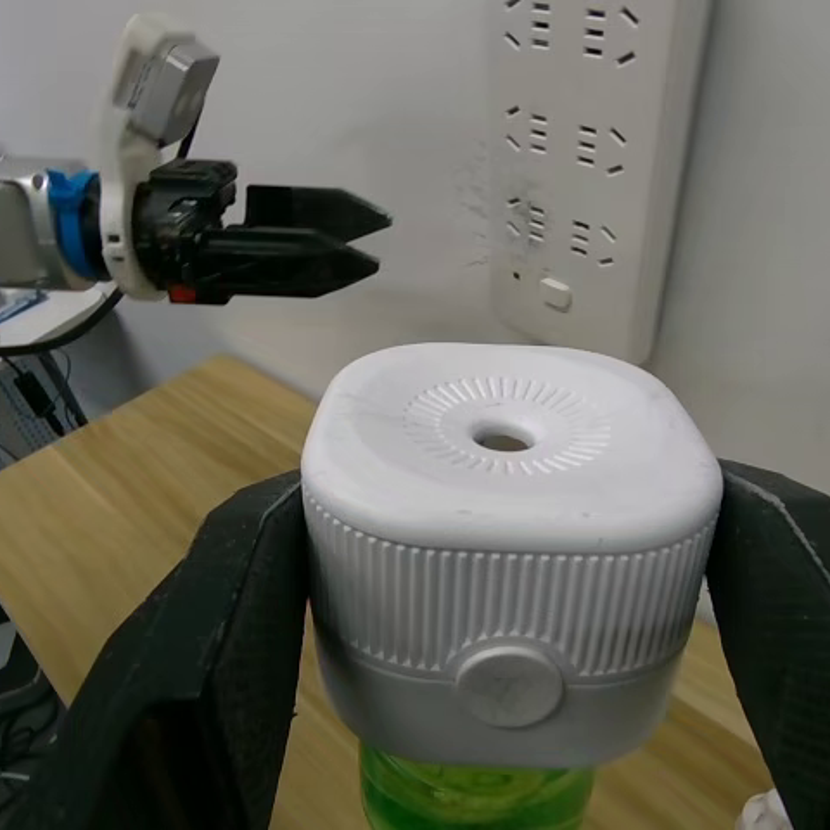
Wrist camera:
Question: Give me the depth of the mosquito repellent heater. Report lengths in centimetres. Return JSON.
Answer: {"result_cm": 7.4}

Question: width check, the mosquito repellent heater vs 10cm: is it wider
Return JSON.
Answer: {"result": false}

Question: How long is the mosquito repellent heater, as best you can tell? Report lengths in centimetres. Return JSON.
Answer: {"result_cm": 6.8}

